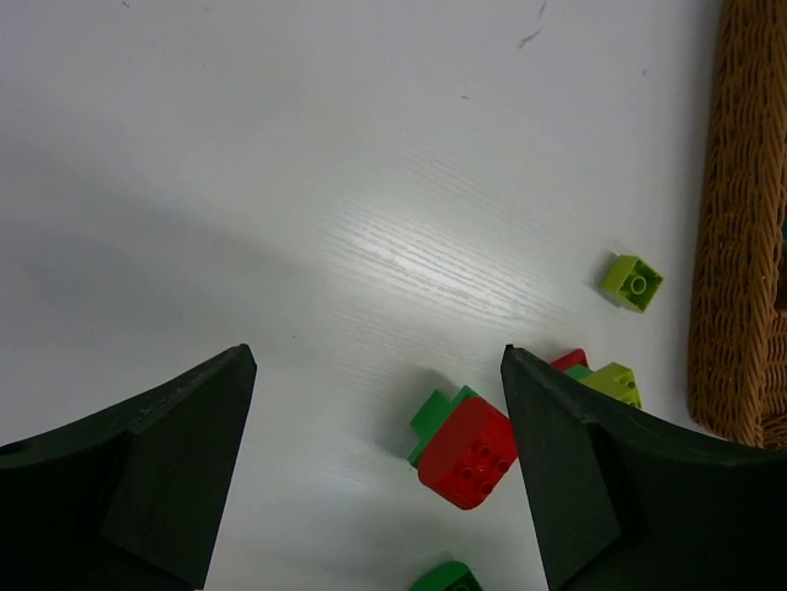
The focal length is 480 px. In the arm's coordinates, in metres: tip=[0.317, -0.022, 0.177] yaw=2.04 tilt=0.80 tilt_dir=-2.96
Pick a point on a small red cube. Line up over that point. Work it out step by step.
Small red cube: at (471, 452)
Going straight down, the gripper lands at: (313, 297)
Gap right in the image ≈ 0.079 m
Gap up in the image ≈ -0.085 m
Image right, in the arm's axes = (cos(yaw), sin(yaw)) = (cos(2.04), sin(2.04)) = (-0.452, 0.892)
Image up, in the arm's axes = (-sin(yaw), cos(yaw)) = (-0.892, -0.452)
Move = gap right * image right + gap up * image up = 0.079 * (-0.452, 0.892) + (-0.085) * (-0.892, -0.452) = (0.040, 0.109) m
Goal = tip + move = (0.317, -0.022) + (0.040, 0.109) = (0.357, 0.087) m
Distance to move = sqrt(0.040^2 + 0.109^2) = 0.116 m
Lined up to begin with (within 0.02 m)? 0.116 >= 0.02, so no
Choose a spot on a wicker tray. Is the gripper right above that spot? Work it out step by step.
Wicker tray: at (739, 323)
Going straight down, the gripper lands at: (313, 297)
Gap right in the image ≈ 0.307 m
Gap up in the image ≈ -0.028 m
Image right, in the arm's axes = (cos(yaw), sin(yaw)) = (cos(2.04), sin(2.04)) = (-0.452, 0.892)
Image up, in the arm's axes = (-sin(yaw), cos(yaw)) = (-0.892, -0.452)
Move = gap right * image right + gap up * image up = 0.307 * (-0.452, 0.892) + (-0.028) * (-0.892, -0.452) = (-0.114, 0.286) m
Goal = tip + move = (0.317, -0.022) + (-0.114, 0.286) = (0.203, 0.264) m
Distance to move = sqrt((-0.114)^2 + 0.286^2) = 0.308 m
Lined up (within 0.02 m)? 0.308 >= 0.02, so no
